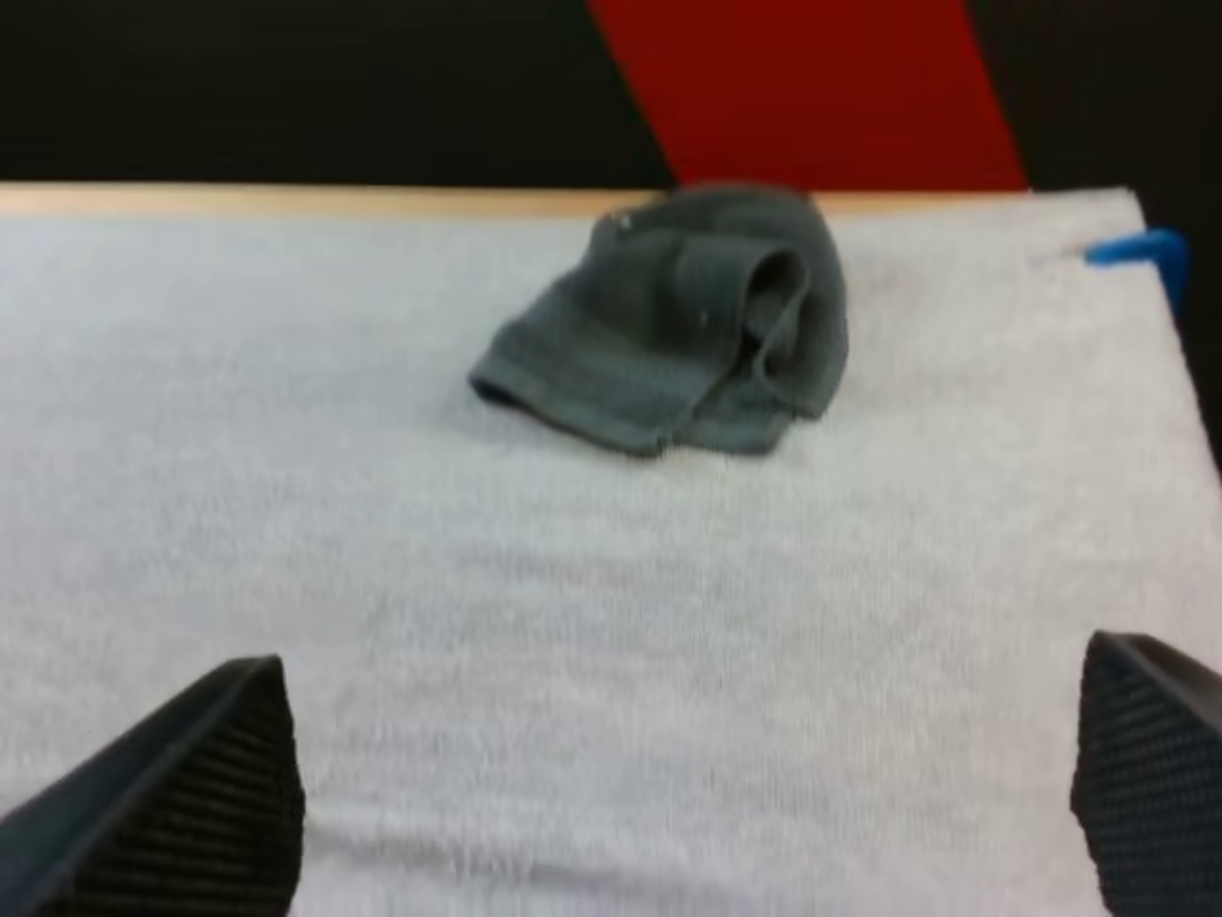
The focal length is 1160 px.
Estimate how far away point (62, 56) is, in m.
1.06
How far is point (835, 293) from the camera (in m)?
0.60
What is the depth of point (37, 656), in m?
0.49
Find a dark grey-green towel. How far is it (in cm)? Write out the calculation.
Position in the image: (694, 333)
Endpoints: (509, 323), (845, 317)
Size in the image = √((845 − 509)² + (323 − 317)²) = 336 px
Actual size ≈ 17.3 cm
Depth = focal length × actual size ÷ size in the image = 1160 × 17.3 ÷ 336 = 59.7 cm
